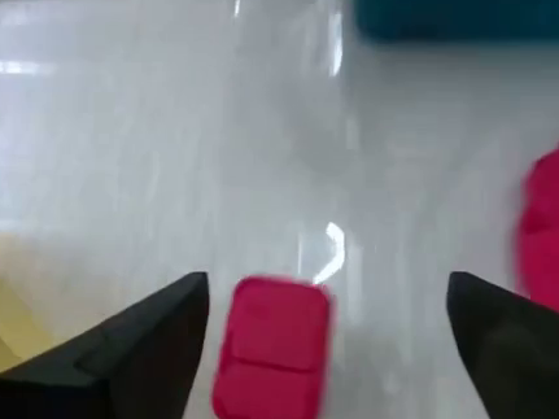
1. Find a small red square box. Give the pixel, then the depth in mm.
273,353, 183 millimeters
